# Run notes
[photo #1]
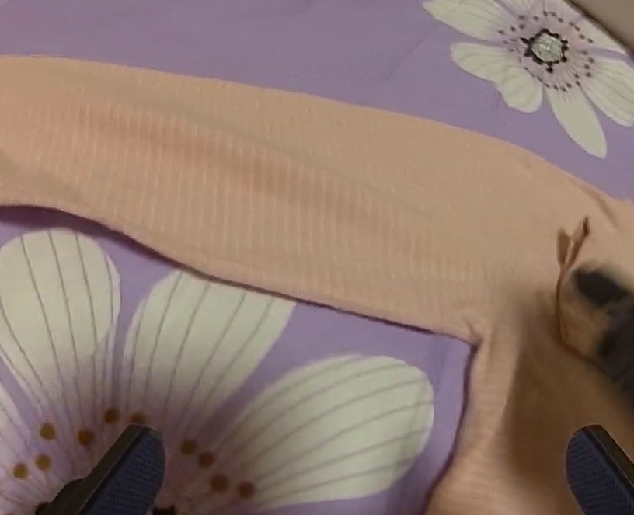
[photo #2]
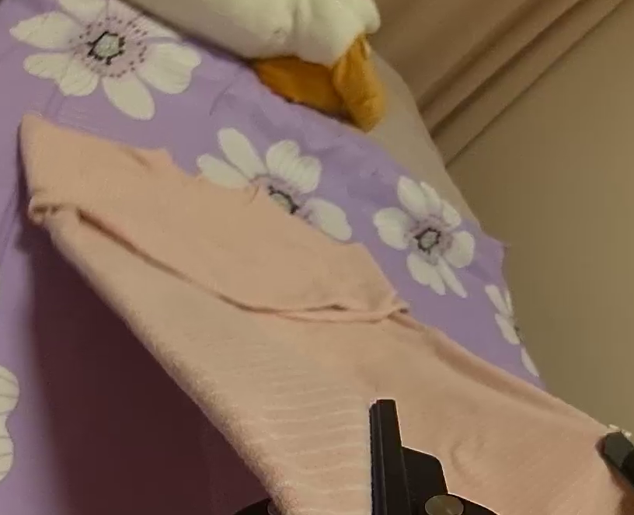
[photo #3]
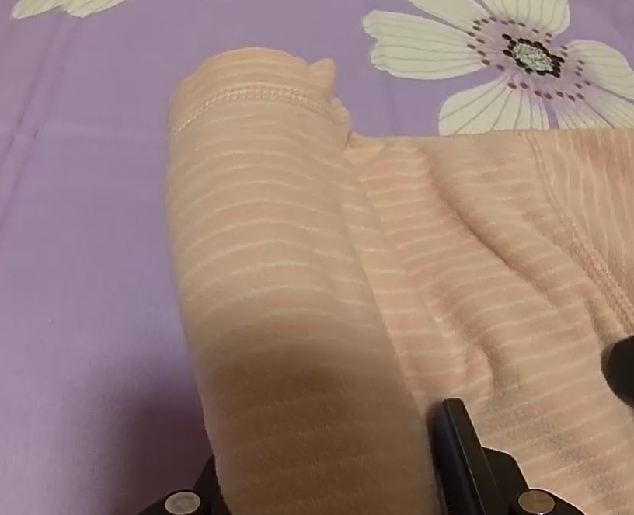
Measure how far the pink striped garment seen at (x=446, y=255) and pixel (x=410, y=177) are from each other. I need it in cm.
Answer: 3 cm
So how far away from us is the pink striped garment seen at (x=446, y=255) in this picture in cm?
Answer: 14 cm
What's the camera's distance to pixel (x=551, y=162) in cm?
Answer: 15 cm
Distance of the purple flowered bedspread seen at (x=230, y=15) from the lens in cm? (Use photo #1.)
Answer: 29 cm
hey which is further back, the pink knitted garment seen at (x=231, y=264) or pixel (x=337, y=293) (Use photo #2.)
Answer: pixel (x=337, y=293)
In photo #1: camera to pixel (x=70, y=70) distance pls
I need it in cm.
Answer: 22 cm
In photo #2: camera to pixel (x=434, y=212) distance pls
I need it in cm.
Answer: 80 cm
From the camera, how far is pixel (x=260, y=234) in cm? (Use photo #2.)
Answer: 48 cm
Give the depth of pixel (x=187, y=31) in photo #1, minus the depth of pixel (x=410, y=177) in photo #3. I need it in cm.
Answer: 12 cm
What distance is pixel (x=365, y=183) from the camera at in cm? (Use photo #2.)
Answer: 72 cm
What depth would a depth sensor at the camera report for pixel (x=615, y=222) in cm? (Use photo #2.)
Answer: 112 cm
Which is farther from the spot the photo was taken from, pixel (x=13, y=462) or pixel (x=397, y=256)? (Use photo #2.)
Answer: pixel (x=397, y=256)
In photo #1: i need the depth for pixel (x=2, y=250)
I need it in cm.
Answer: 17 cm
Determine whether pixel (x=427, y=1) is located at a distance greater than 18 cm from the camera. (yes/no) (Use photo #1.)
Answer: yes
